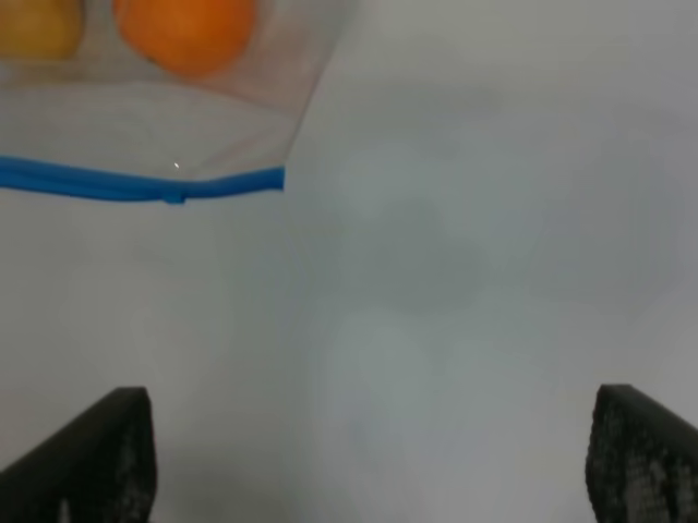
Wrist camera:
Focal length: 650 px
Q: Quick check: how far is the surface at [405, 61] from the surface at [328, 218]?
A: They're about 0.092 meters apart.
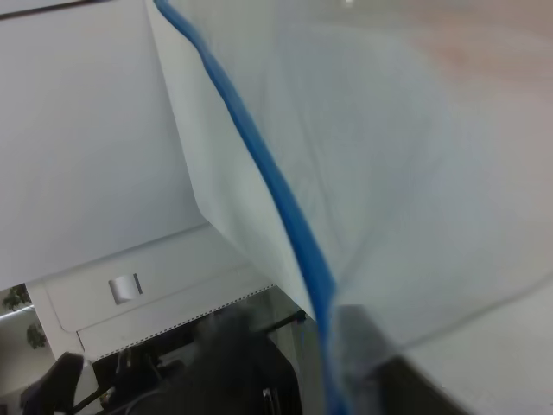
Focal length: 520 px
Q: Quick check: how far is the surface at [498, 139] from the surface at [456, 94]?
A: They're about 0.030 meters apart.
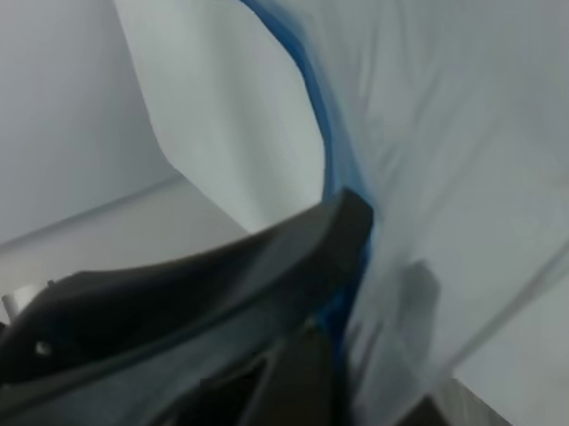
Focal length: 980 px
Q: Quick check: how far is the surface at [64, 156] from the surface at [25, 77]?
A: They're about 0.083 meters apart.
